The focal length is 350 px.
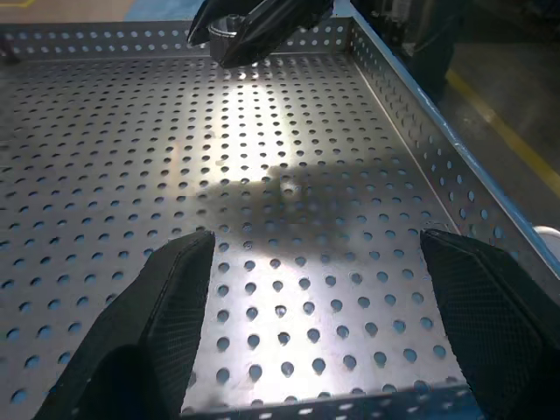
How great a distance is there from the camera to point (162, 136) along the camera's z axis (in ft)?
0.947

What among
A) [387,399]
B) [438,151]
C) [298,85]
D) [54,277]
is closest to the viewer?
[387,399]

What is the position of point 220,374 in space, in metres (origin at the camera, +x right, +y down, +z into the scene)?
(-0.027, 0.075, 0.157)

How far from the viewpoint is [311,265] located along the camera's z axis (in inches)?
7.89

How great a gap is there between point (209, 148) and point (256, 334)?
0.164m

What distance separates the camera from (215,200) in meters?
0.237

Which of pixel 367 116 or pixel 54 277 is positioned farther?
pixel 367 116

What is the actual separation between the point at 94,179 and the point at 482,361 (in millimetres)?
259

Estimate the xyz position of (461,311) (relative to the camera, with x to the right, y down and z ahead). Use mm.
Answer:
(43, 23, 81)

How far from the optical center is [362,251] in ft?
0.679

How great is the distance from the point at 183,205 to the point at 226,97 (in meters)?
0.150

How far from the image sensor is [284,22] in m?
0.214

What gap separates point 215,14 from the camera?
245mm

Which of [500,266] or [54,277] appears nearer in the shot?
[500,266]

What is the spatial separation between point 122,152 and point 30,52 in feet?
0.778

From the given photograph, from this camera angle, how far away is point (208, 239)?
0.096 metres

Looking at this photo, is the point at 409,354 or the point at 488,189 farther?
the point at 488,189

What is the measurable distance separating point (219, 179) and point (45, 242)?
0.117 m

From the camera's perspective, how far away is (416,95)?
0.273 m

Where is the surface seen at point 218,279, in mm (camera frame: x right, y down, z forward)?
(-35, 37, 193)

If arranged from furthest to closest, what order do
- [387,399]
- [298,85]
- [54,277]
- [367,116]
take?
[298,85], [367,116], [54,277], [387,399]

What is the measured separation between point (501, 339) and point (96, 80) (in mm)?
414

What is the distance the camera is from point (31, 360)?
16.2cm
